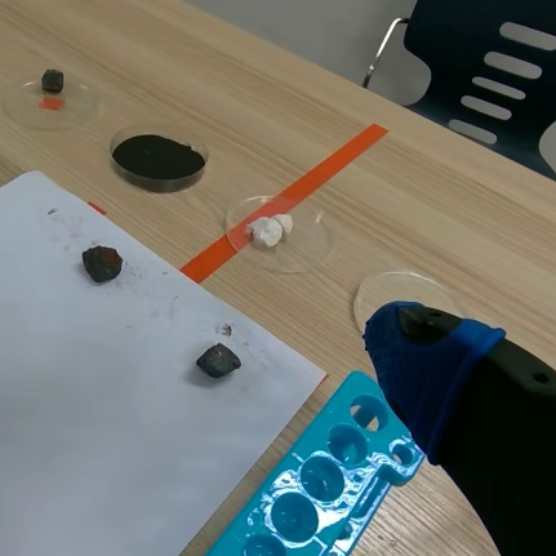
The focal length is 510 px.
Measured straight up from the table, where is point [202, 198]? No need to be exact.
Around 0.00 m.
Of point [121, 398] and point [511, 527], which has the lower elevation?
Point [121, 398].
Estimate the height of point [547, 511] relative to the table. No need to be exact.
Around 0.22 m.
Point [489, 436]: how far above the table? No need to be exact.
Around 0.22 m.
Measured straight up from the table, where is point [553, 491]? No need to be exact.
Around 0.23 m.
